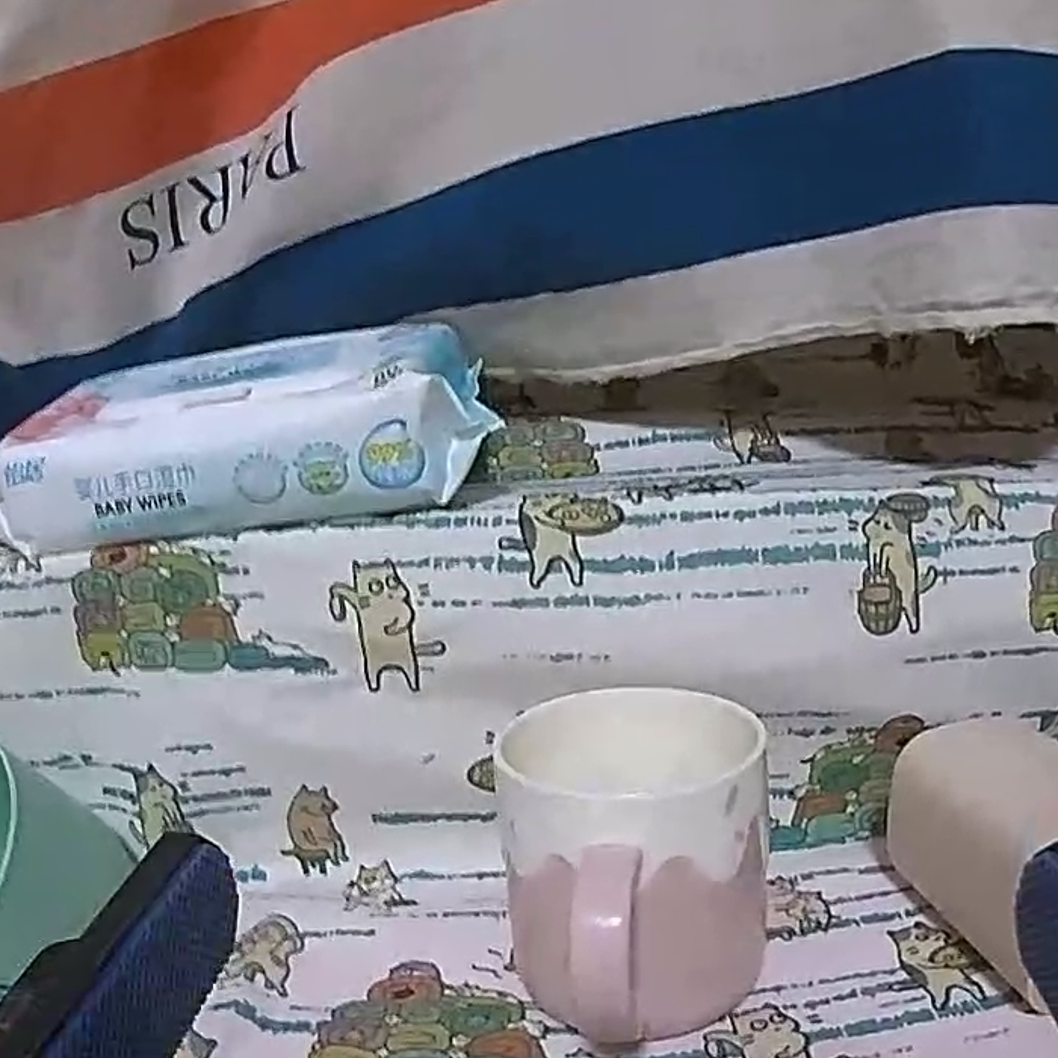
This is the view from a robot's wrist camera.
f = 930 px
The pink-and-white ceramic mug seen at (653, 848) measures 0.075 metres across.
